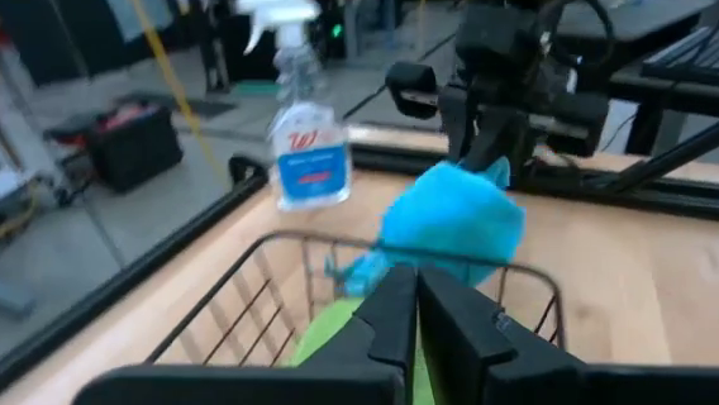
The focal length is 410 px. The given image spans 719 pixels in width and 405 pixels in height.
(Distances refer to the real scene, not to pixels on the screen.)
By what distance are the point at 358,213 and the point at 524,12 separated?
13.28 inches

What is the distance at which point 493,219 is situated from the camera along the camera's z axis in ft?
0.985

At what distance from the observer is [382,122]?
3161mm

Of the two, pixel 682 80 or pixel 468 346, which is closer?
pixel 468 346

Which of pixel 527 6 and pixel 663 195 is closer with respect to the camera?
pixel 527 6

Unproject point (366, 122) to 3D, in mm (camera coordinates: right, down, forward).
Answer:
(58, -621, 3209)

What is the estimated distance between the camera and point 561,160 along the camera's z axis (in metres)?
0.602

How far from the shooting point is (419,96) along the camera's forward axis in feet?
1.260

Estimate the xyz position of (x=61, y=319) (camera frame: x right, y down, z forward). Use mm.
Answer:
(-314, 124, 439)

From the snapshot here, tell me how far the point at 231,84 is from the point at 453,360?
469.0 centimetres

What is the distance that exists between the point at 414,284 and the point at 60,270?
2.360 meters

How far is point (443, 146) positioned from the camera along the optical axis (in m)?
0.713

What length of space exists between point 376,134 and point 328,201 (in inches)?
9.92

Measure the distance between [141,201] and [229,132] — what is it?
1.079m

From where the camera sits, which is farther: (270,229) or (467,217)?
(270,229)

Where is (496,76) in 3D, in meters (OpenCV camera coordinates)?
(0.111, -0.102, 0.329)

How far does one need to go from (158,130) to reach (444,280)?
2.985 metres

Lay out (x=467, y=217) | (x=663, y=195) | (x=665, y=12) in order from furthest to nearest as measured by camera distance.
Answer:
(x=665, y=12) > (x=663, y=195) > (x=467, y=217)

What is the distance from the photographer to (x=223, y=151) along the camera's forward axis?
303.2cm

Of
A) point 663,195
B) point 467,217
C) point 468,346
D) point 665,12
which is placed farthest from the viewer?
point 665,12

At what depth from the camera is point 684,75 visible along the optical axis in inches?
28.96

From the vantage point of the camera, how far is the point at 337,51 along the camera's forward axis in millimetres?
4790

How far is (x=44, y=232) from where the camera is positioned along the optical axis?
2257 millimetres
